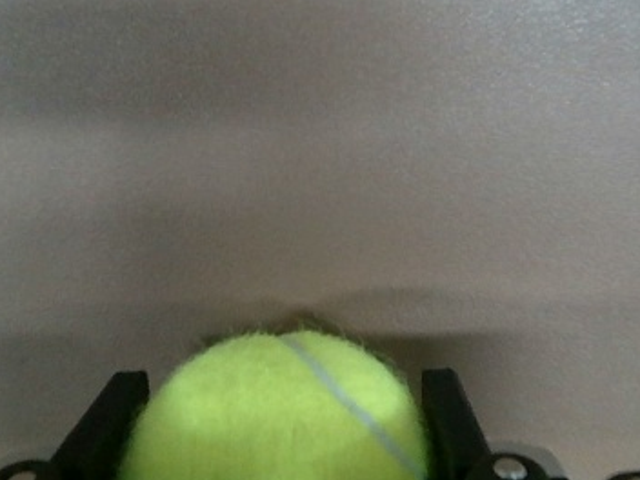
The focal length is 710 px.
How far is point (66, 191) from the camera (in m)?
0.16
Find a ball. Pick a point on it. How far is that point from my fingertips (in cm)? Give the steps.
Where the fingertips would meet: at (285, 402), depth ≈ 16.4 cm
Ball: at (277, 462), depth ≈ 11.5 cm
Ahead = object depth - fingertip depth = 11.5 - 16.4 = -4.9 cm
Right of the fingertips ≈ 0.2 cm
Down from the fingertips ≈ -0.8 cm
Total distance = sqrt(ahead^2 + right^2 + down^2) = sqrt((-4.9)^2 + 0.2^2 + (-0.8)^2) = 5.0 cm
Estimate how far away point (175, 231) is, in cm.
15.8
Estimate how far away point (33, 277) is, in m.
0.16
